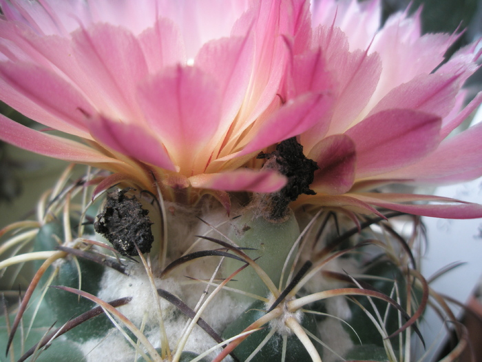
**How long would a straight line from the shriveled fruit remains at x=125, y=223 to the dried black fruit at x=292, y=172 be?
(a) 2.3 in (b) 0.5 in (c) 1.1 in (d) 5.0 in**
c

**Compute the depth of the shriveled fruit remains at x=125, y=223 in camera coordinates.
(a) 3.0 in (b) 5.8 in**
a

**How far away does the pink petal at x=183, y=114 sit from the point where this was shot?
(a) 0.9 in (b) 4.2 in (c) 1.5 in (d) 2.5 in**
d

